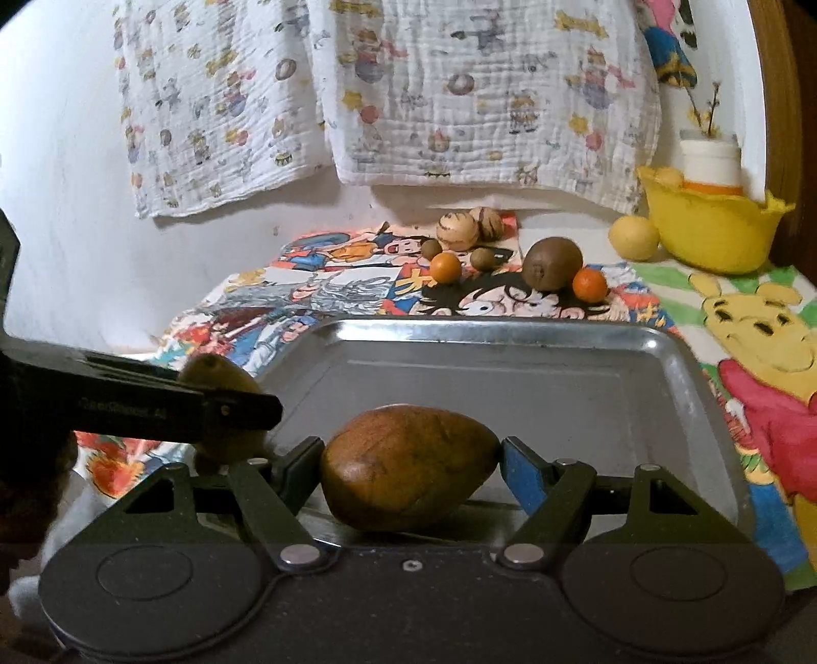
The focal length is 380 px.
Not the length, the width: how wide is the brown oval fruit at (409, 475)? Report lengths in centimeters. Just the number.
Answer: 6.1
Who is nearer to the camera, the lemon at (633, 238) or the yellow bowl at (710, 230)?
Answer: yellow bowl
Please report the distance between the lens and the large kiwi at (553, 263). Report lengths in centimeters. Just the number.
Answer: 32.0
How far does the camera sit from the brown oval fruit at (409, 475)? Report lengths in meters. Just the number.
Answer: 0.117
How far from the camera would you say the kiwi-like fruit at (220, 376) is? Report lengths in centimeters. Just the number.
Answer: 17.2
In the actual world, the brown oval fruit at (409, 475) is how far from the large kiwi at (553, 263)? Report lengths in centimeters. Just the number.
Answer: 26.7
